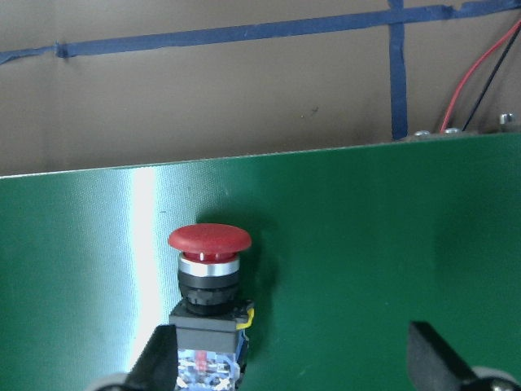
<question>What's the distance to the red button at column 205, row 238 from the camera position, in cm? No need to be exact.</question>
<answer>The red button at column 205, row 238 sits 18 centimetres from the camera.</answer>
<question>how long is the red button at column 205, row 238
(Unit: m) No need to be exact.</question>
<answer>The length of the red button at column 205, row 238 is about 0.04 metres.</answer>
